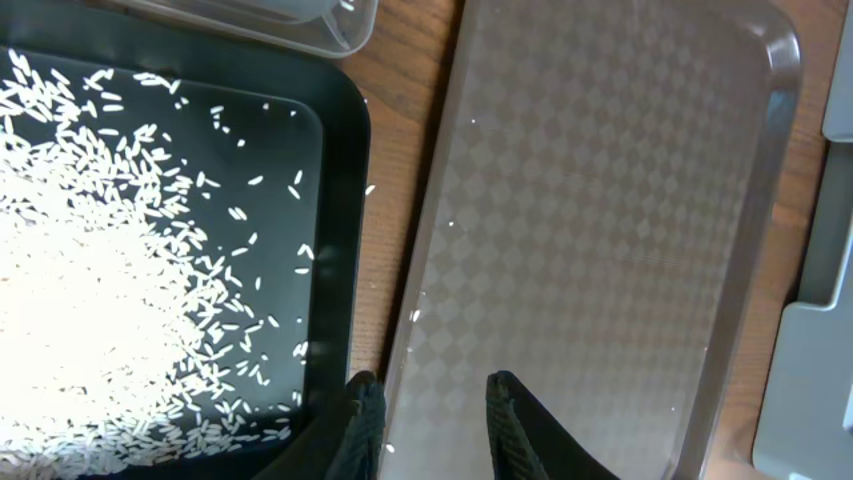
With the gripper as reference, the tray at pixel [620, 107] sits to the right.
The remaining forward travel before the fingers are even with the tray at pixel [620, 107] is 21.8 cm.
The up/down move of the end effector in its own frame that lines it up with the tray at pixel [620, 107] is 2.7 cm up.
